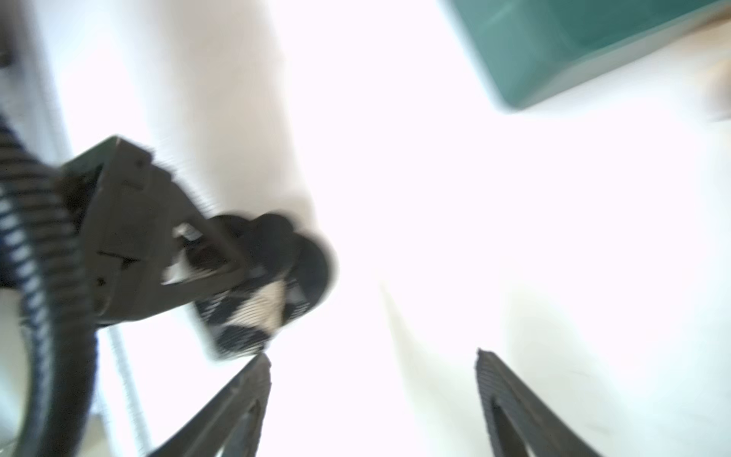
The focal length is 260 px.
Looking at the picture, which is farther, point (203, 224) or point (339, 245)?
point (339, 245)

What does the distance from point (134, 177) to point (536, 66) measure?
10.95 inches

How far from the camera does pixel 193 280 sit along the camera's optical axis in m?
0.143

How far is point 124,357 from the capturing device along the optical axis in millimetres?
192

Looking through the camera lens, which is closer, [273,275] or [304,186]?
[273,275]

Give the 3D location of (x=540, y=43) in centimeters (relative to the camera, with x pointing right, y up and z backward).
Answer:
(13.6, 13.7, -21.1)

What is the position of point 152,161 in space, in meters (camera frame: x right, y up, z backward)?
(-0.102, 0.026, -0.117)

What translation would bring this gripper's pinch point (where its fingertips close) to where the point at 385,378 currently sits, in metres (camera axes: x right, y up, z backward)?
(0.010, -0.074, -0.124)

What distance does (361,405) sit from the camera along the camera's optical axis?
212 millimetres

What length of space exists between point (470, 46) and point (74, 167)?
360mm

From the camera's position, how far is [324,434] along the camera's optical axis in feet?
0.666

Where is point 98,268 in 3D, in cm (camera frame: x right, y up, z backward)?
(-10.3, -1.6, -9.6)

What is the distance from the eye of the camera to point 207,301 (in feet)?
0.555

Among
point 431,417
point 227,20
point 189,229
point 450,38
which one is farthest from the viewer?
point 450,38

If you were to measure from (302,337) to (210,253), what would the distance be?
0.097 meters

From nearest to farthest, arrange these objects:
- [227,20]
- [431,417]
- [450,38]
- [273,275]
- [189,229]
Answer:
[189,229]
[273,275]
[431,417]
[227,20]
[450,38]

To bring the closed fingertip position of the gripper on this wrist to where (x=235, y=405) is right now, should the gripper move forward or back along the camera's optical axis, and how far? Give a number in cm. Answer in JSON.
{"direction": "back", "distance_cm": 2.2}

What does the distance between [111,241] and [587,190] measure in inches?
15.77

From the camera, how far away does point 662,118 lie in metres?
0.340

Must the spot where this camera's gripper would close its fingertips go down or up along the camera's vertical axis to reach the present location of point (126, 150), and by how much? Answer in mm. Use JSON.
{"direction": "up", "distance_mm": 79}

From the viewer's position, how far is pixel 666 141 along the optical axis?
33.3 cm

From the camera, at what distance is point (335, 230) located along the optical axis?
23.7 cm

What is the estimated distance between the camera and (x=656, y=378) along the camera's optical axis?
0.262 meters

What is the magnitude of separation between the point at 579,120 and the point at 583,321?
0.221 meters

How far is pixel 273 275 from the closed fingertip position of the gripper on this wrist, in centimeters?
11.9

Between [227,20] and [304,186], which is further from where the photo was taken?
[227,20]

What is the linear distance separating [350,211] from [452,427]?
0.647 ft
